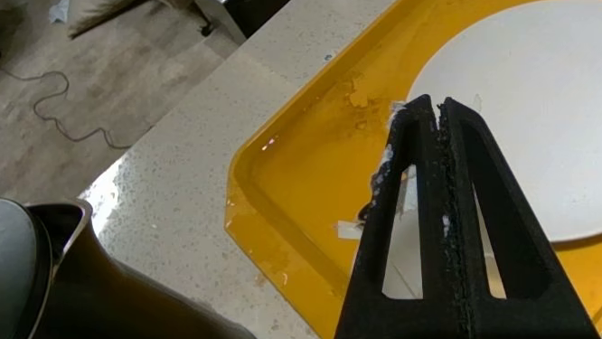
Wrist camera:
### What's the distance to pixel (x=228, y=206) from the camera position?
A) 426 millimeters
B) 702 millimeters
A) 426 millimeters

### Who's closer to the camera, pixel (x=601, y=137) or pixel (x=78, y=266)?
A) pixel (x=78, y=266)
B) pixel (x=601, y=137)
A) pixel (x=78, y=266)

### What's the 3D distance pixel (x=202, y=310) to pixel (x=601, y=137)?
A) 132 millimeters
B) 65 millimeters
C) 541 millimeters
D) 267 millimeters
D) 267 millimeters

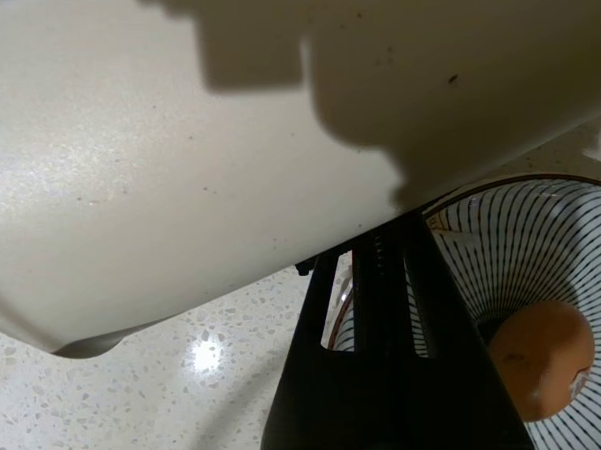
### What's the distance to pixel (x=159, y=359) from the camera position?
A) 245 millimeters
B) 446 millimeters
A) 245 millimeters

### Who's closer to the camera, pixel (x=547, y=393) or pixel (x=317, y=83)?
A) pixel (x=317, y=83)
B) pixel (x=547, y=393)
A) pixel (x=317, y=83)

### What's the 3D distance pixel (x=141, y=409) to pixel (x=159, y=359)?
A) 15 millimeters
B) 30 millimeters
B) 30 millimeters

